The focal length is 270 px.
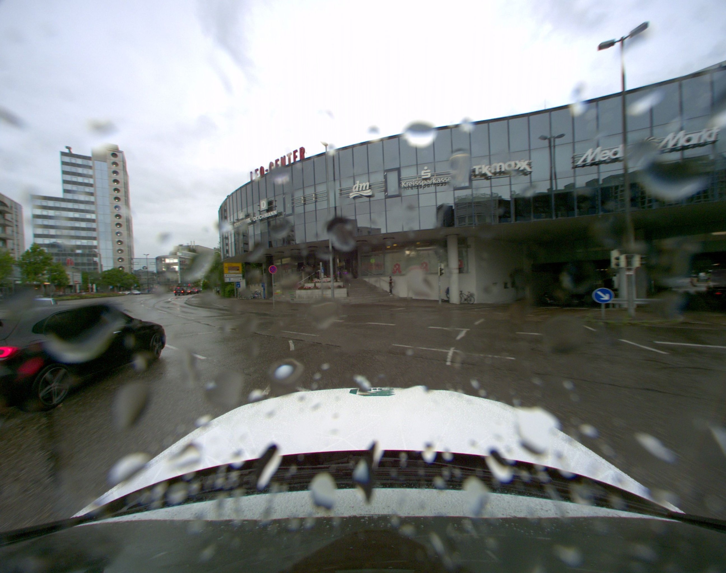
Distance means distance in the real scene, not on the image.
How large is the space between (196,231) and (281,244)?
2513 centimetres

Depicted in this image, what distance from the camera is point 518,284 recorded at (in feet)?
96.1

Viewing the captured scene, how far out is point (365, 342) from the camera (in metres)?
7.64

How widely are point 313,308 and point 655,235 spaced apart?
96.3ft

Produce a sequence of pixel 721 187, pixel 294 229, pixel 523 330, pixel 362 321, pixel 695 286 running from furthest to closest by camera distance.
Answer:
pixel 695 286 > pixel 294 229 > pixel 721 187 > pixel 362 321 > pixel 523 330

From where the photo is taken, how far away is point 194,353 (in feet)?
22.7

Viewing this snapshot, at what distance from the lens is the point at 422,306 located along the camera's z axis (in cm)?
1971

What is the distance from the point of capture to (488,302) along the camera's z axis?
24.8 metres

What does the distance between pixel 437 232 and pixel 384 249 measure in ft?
21.4

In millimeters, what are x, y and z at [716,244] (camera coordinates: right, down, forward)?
(26653, -3055, 20782)

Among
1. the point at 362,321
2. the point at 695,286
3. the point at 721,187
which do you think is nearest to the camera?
the point at 362,321

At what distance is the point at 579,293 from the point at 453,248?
10985 mm

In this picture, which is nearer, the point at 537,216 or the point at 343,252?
the point at 537,216

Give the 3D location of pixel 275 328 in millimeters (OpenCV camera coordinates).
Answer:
(-3802, 1765, 11101)

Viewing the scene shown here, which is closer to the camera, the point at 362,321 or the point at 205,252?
the point at 362,321

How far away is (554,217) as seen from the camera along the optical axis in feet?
56.2

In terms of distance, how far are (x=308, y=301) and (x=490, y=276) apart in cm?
1649

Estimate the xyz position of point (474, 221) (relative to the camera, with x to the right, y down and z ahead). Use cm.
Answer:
(720, -421, 1837)

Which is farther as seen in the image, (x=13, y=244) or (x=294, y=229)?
(x=13, y=244)

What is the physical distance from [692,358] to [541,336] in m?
2.92

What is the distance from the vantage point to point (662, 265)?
30.1m

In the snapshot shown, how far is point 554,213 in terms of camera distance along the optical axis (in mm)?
17163

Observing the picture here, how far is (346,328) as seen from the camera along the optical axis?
35.4 ft
